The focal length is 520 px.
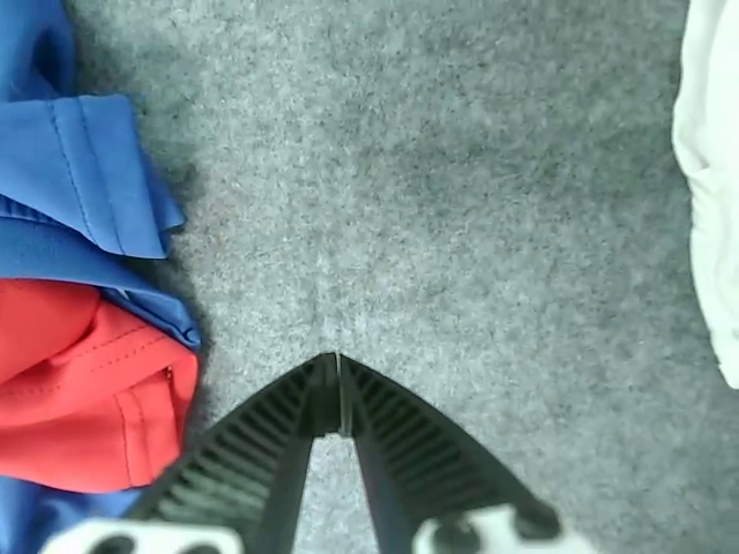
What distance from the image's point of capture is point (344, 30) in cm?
16.2

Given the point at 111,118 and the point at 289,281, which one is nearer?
the point at 111,118

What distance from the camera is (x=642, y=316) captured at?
18.0cm

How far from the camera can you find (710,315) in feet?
0.583

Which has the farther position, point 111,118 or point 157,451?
point 157,451

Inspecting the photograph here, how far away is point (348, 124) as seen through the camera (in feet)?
0.555

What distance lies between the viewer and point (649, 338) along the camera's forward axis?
0.182m

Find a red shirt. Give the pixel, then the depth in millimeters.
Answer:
(68, 382), 163 millimeters

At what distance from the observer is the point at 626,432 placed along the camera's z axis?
7.53 inches

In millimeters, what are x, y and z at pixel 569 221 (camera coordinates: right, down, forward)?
(67, -19, 174)

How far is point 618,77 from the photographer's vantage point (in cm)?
16.1

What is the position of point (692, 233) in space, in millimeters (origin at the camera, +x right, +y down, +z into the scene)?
(107, -15, 172)

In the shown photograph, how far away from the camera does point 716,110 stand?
0.530 feet

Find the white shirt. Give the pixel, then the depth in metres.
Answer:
(709,173), 0.167 metres

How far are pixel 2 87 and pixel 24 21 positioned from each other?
0.81 inches

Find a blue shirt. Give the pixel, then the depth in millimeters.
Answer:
(92, 173), 140 millimeters

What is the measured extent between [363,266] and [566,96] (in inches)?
3.33

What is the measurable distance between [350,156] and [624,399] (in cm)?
13.0

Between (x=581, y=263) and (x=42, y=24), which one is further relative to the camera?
(x=581, y=263)

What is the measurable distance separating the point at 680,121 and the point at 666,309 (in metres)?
0.062
